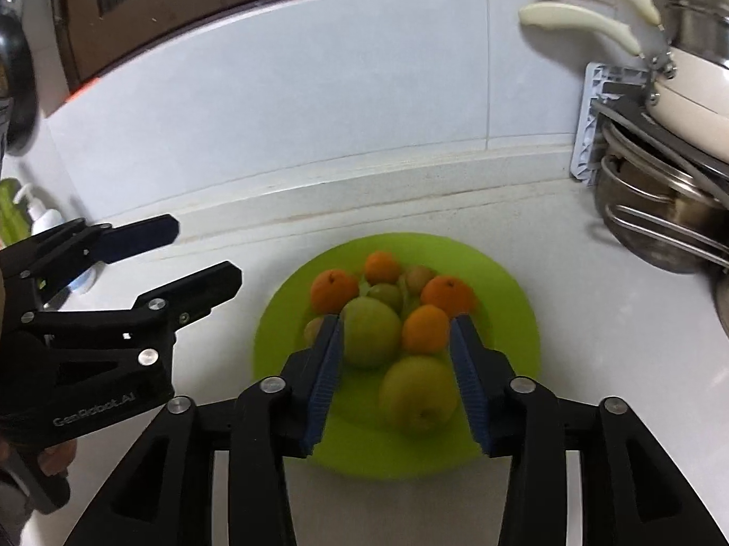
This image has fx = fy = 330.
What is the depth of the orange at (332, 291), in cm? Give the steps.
True size ≈ 4.0 cm
Edges: (309, 292), (358, 290)
Size in pixels = √((358 - 309)² + (292 - 290)²) = 49 px
Depth = focal length × true size / size in pixels = 330 × 4.0 / 49 = 26.9 cm
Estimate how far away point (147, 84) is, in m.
0.257
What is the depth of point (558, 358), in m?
0.220
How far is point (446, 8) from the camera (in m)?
0.269
